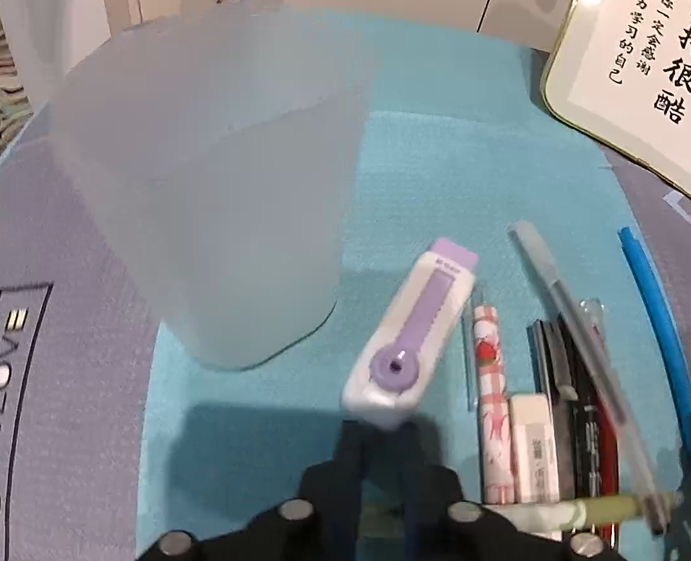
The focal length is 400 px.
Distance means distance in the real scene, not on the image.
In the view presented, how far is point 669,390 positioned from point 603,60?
0.231m

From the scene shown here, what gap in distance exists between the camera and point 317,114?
7.0cm

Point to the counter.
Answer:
(31, 238)

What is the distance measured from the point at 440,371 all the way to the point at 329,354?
42mm

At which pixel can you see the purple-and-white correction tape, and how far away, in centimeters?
[405,341], 13.2 centimeters

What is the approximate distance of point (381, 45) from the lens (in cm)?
27.5

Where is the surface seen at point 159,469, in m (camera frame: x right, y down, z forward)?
(-0.067, 0.063, 0.115)

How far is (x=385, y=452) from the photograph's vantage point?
0.124 meters

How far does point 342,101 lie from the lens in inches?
2.84

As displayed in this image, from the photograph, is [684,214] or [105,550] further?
[684,214]

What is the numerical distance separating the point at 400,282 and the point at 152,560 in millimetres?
133

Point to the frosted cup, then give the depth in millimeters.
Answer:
[205,186], 65 millimeters

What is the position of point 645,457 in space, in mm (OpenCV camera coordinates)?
(128, 72, 120)

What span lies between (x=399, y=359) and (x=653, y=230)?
20.5cm

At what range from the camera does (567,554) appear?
5.5 cm

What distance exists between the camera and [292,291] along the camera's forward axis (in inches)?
4.35

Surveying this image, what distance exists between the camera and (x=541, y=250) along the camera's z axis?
17.8 centimetres

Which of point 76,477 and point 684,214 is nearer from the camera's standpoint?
point 76,477

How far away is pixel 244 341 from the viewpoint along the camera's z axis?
0.121m

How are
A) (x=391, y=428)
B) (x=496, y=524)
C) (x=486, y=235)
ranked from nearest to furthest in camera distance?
(x=496, y=524), (x=391, y=428), (x=486, y=235)
